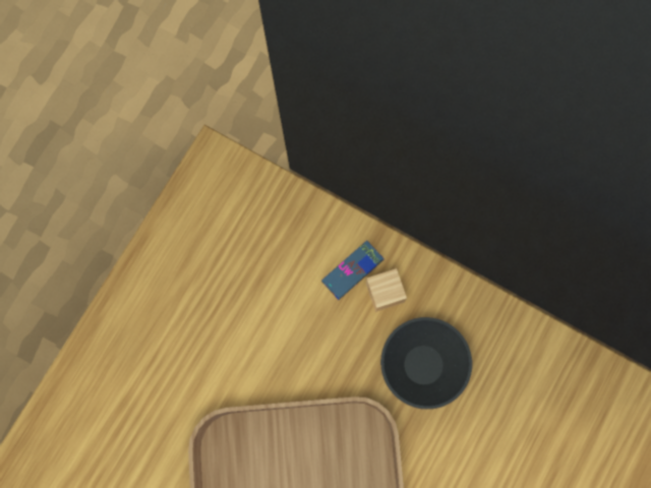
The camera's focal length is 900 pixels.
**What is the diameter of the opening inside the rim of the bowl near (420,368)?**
9.0 centimeters.

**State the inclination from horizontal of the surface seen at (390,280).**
0 deg.

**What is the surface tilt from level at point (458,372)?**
52 deg.

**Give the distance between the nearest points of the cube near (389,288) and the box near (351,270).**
0.6 centimeters.

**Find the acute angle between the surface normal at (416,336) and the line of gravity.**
49 deg.

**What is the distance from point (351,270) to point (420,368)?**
13.0 centimeters.

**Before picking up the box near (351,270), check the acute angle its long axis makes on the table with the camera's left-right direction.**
42 deg.

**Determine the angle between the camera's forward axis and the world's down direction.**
12 deg.

